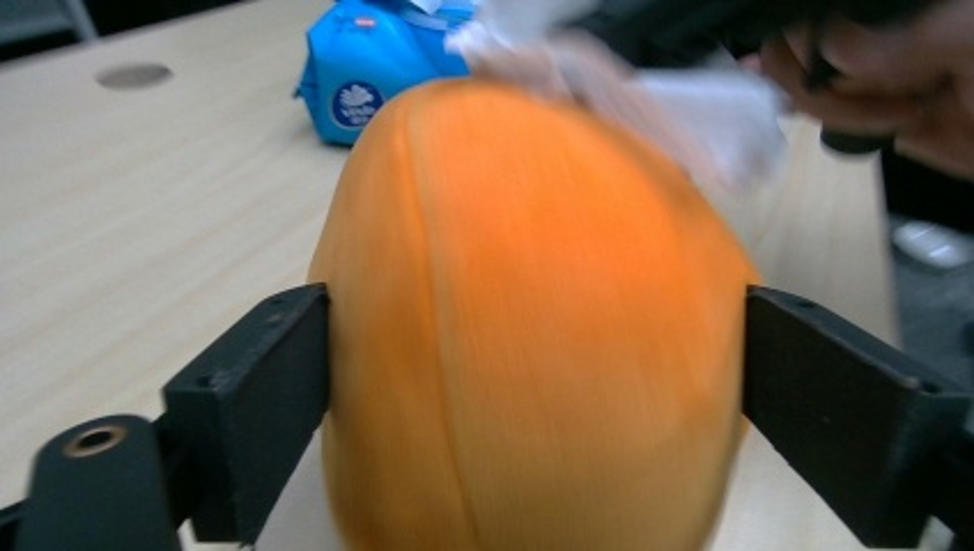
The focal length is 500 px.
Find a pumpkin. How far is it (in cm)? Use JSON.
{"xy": [531, 265], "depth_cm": 7.7}
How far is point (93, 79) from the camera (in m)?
0.372
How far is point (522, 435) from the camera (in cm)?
7.4
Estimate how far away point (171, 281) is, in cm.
22.6
